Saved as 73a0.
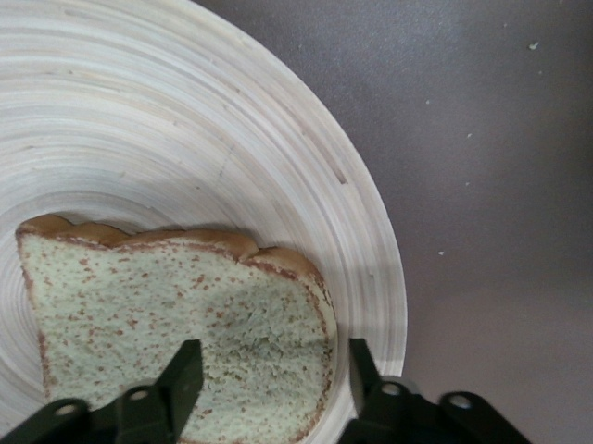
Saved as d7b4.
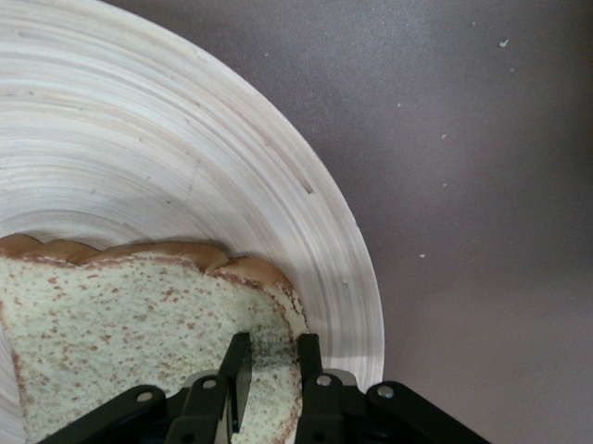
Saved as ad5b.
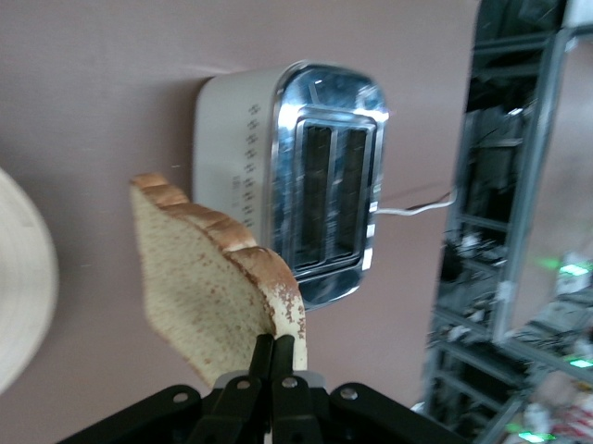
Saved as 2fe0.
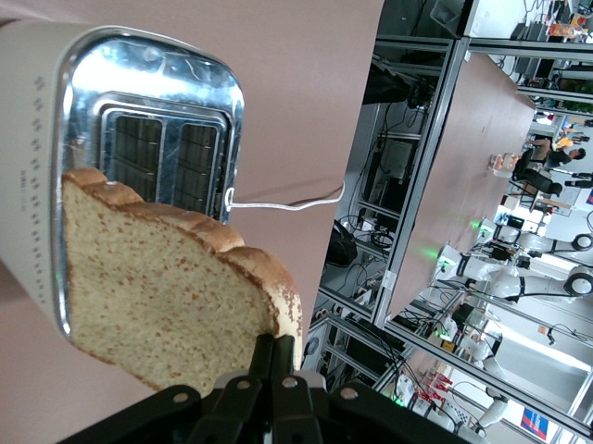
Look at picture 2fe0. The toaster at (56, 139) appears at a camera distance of 0.219 metres.
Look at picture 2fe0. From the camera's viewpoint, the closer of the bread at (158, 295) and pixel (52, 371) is the bread at (158, 295).
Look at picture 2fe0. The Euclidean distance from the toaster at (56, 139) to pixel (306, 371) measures 0.205 metres.
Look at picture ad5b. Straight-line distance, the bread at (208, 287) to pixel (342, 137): 0.228 metres.
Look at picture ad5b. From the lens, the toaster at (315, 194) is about 0.349 metres away.
